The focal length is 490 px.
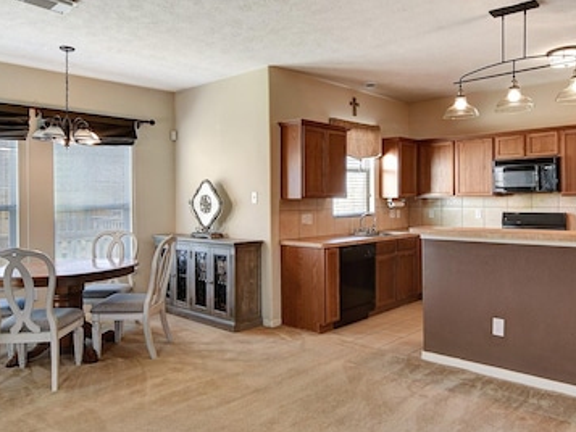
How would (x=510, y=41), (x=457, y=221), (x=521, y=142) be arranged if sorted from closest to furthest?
1. (x=510, y=41)
2. (x=521, y=142)
3. (x=457, y=221)

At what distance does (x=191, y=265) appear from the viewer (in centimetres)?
558

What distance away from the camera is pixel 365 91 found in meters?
6.23

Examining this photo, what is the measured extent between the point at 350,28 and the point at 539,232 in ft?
7.01

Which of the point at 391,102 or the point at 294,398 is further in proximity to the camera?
the point at 391,102

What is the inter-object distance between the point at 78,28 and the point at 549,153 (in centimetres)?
491

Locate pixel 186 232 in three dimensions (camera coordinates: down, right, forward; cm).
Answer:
(20, -125, 629)

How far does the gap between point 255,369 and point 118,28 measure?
292 cm

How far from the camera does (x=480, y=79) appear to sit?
5.31 meters

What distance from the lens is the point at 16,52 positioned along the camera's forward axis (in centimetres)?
471

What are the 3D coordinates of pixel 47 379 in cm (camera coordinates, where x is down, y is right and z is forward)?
(121, -176, 389)

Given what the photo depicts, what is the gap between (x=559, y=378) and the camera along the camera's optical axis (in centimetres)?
326

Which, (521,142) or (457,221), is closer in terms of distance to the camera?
(521,142)

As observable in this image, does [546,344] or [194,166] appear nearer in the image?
[546,344]

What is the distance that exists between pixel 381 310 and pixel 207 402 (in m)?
2.80

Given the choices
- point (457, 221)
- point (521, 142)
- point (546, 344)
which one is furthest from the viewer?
point (457, 221)

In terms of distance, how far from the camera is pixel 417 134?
23.0 ft

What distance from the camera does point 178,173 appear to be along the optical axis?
6347 mm

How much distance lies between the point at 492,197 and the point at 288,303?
303 cm

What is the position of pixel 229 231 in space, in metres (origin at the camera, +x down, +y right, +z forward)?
(0.16, -0.64, 5.65)

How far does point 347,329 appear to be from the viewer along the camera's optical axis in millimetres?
5029

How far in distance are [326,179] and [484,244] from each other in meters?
2.12

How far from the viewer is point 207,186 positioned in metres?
5.76
